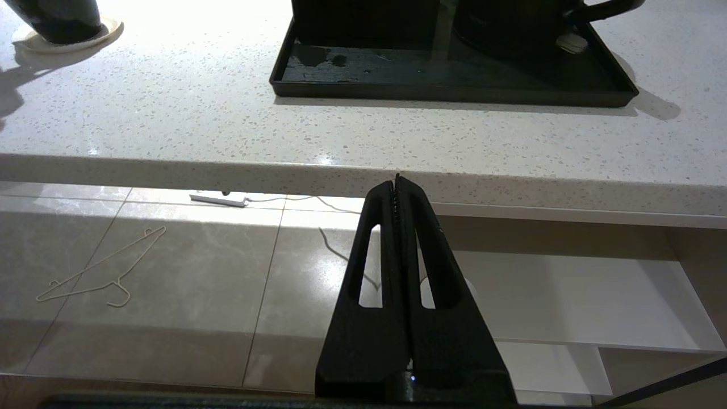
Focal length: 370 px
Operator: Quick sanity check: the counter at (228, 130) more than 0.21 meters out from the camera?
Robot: Yep
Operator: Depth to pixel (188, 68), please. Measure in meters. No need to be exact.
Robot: 0.35 meters
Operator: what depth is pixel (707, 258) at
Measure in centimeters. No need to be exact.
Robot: 66 centimeters
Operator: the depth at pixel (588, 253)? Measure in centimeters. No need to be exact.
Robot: 72 centimeters
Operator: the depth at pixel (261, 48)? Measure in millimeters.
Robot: 367 millimeters
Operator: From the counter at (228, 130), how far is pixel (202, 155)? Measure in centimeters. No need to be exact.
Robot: 3 centimeters
